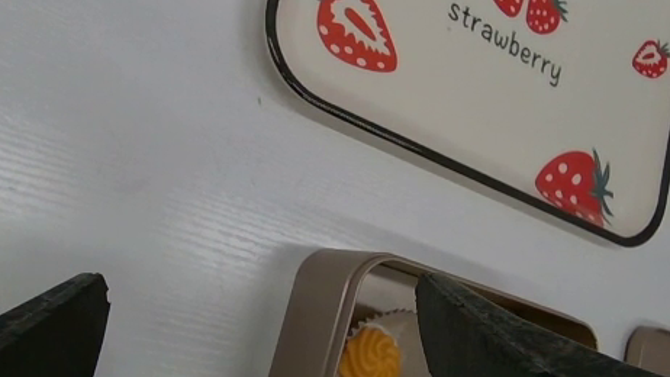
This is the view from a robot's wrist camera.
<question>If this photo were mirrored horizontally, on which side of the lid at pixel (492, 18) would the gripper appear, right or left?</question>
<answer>right</answer>
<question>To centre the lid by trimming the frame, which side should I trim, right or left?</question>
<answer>left</answer>
